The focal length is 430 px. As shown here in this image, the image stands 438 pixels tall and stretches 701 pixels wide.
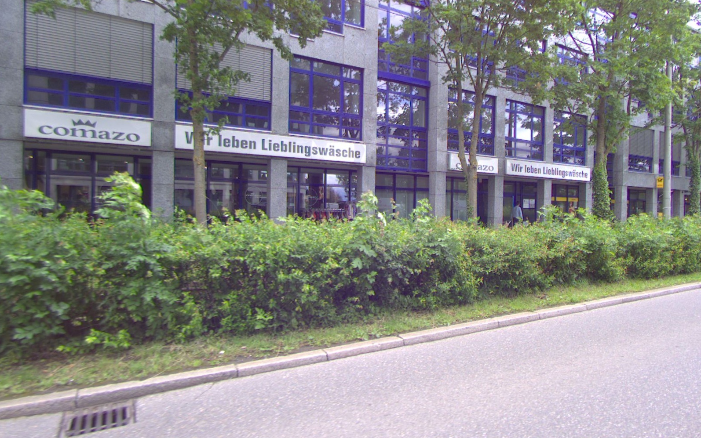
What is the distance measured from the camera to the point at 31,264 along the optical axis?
4.07m

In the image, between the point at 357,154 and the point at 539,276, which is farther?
the point at 357,154

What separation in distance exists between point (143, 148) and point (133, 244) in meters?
9.92

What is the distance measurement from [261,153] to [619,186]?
2301 centimetres

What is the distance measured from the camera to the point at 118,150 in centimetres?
1445

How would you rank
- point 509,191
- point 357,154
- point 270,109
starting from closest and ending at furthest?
point 270,109 → point 357,154 → point 509,191

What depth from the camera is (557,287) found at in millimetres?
7807

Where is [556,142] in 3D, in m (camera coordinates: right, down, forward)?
(11.38, -4.08, 23.41)

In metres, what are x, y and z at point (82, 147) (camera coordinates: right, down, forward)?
(-8.45, -2.17, 13.88)

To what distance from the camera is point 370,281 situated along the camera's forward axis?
6.19 meters

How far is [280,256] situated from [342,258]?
91cm

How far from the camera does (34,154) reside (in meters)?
14.2

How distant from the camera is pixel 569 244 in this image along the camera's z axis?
7830 millimetres

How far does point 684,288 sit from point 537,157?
1513 centimetres

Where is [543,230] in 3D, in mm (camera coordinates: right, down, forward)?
(3547, 200, 7832)

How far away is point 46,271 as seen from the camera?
13.3ft

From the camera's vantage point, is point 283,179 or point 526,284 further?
point 283,179

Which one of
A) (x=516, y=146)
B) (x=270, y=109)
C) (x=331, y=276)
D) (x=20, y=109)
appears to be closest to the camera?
(x=331, y=276)

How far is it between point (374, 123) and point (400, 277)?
13066 mm

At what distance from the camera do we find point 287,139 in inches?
604

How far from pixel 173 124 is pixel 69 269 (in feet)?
33.7

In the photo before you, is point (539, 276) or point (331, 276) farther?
point (539, 276)

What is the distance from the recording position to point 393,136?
18500 millimetres
